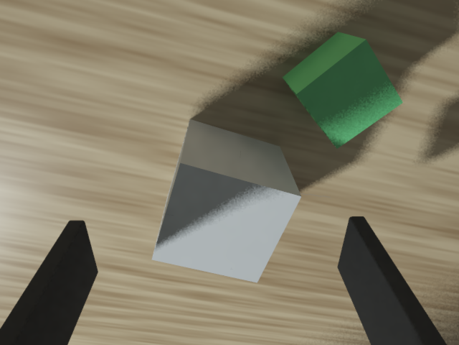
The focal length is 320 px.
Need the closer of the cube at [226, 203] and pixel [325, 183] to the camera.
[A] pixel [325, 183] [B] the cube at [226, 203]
[B]
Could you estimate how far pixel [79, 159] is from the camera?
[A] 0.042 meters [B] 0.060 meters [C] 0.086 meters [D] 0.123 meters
[D]
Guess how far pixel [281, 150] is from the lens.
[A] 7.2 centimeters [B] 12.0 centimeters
[B]
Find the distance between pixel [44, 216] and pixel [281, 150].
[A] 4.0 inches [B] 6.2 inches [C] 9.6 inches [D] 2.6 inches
[A]
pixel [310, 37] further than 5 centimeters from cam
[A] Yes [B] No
[A]
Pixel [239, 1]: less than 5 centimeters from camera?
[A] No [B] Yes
[A]
